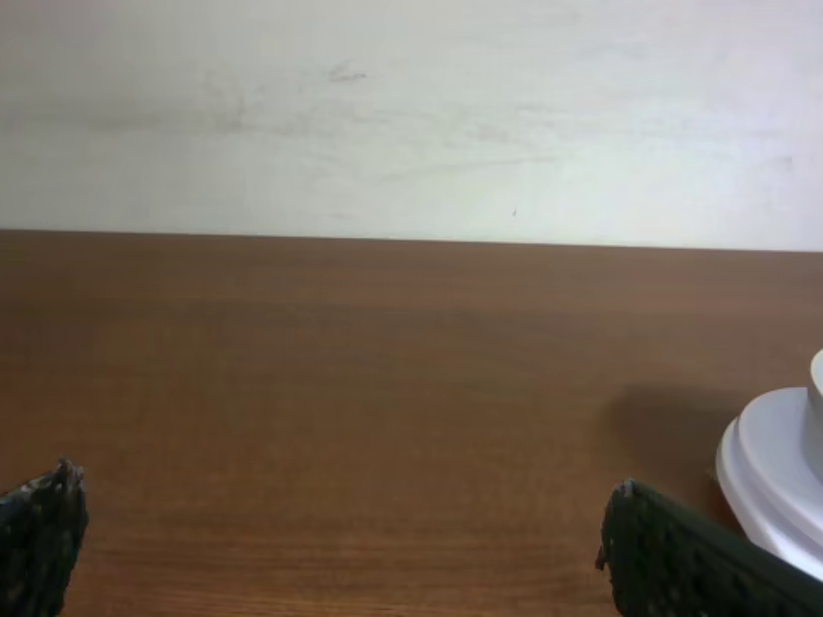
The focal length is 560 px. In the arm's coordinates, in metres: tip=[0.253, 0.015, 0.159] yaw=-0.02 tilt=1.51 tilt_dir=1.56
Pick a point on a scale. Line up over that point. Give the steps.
Scale: at (765, 487)
Where the gripper would land: below the picture
Offset right in the picture ≈ 0.203 m
Offset up in the picture ≈ 0.130 m
Picture right, in the arm's axes = (cos(yaw), sin(yaw)) = (cos(-0.02), sin(-0.02)) = (1.000, -0.020)
Picture up, in the arm's axes = (-sin(yaw), cos(yaw)) = (0.020, 1.000)
Move = offset right · picture right + offset up · picture up = 0.203 · (1.000, -0.020) + 0.130 · (0.020, 1.000) = (0.206, 0.126) m
Target = tip + move = (0.253, 0.015) + (0.206, 0.126) = (0.459, 0.141) m
Distance to move = √(0.206² + 0.126²) = 0.241 m
Lined up already (within 0.02 m)? 0.241 ≥ 0.02, so no
